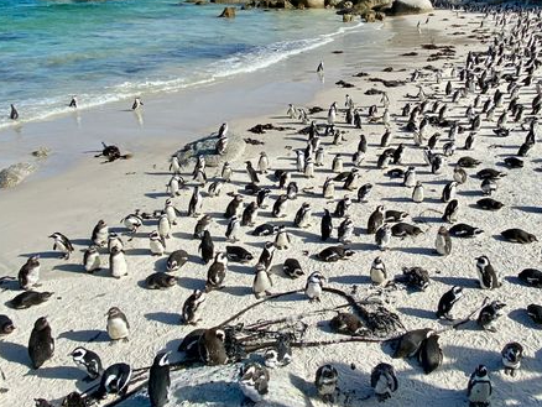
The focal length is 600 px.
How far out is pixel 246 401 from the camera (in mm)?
5902

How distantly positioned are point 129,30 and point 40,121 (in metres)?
24.3

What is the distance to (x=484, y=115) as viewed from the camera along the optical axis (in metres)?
16.4

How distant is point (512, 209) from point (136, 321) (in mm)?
6630

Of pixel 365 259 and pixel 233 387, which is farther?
pixel 365 259

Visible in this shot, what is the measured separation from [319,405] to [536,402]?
88.6 inches

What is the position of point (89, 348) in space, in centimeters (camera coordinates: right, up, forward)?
(-217, -171, 798)

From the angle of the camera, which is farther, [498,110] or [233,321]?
[498,110]

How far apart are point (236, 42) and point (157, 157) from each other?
21.9 metres

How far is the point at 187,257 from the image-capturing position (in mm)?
9963

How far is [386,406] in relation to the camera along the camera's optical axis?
6.48m

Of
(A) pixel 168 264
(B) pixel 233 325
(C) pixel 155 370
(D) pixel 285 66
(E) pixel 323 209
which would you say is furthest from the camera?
(D) pixel 285 66

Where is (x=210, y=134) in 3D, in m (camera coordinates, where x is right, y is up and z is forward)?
(-1.64, 2.03, 17.14)

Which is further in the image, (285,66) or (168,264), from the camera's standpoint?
(285,66)

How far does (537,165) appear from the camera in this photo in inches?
496

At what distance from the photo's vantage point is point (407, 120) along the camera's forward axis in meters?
16.6

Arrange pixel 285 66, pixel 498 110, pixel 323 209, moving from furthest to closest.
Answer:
pixel 285 66 > pixel 498 110 > pixel 323 209

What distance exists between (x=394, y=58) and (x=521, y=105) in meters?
12.5

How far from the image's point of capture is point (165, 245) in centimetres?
1027

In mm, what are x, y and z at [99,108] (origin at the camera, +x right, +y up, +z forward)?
(-5569, 3250, 20322)

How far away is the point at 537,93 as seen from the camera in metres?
17.6

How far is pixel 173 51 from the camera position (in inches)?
1280

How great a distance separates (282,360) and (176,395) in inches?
59.4
